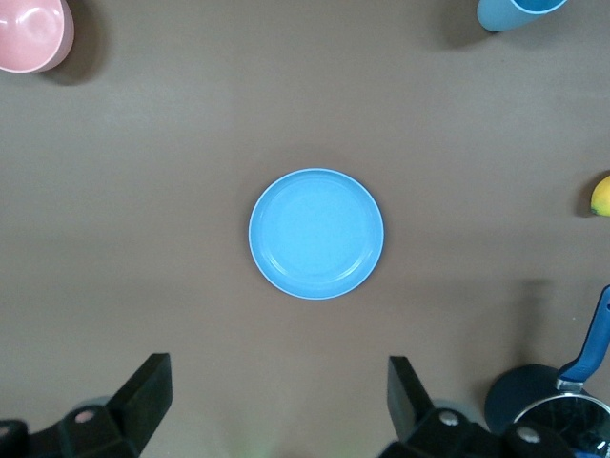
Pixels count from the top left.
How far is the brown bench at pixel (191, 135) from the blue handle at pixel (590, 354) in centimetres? About 64.1 centimeters
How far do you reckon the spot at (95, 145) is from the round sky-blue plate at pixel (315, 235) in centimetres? About 35.8 centimeters
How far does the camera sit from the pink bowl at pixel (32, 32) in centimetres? About 51.5 centimeters
